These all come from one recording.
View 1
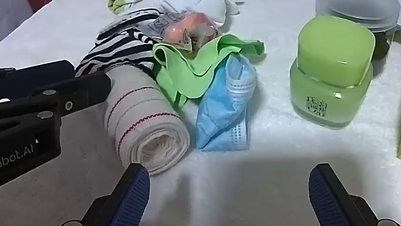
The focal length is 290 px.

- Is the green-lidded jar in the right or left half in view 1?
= right
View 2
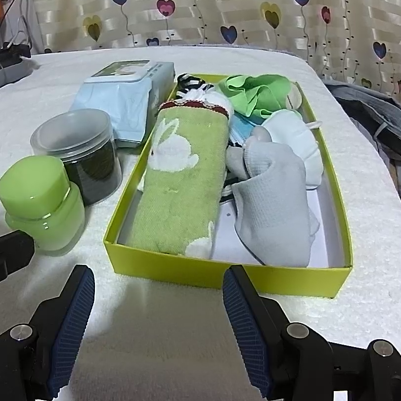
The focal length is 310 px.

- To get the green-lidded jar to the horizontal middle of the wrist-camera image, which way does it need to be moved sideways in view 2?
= right
